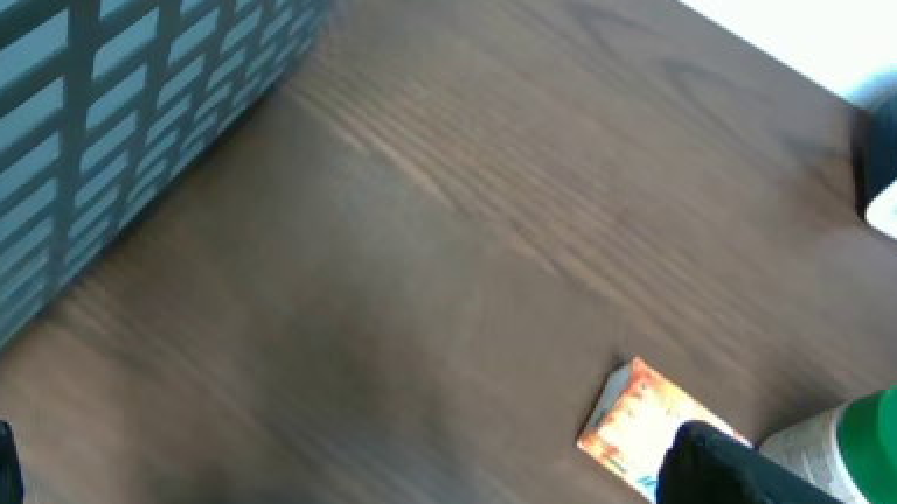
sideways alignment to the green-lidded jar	right 24 cm
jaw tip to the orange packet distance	32 cm
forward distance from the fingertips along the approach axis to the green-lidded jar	18 cm
